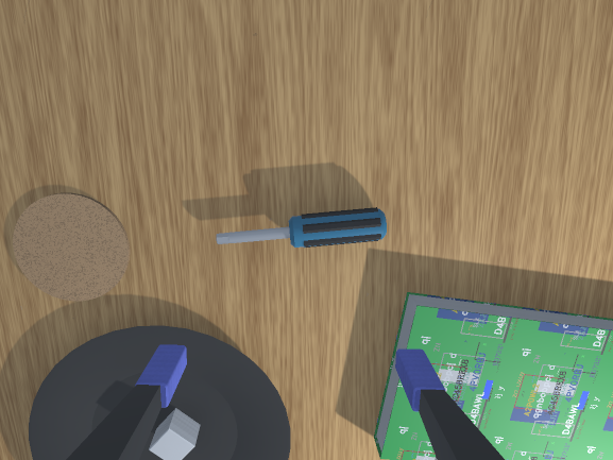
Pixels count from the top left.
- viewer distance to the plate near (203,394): 38.1 cm
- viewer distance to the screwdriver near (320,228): 32.7 cm
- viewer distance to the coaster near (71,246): 34.0 cm
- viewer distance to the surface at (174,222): 34.5 cm
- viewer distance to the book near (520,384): 37.0 cm
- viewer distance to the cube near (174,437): 35.9 cm
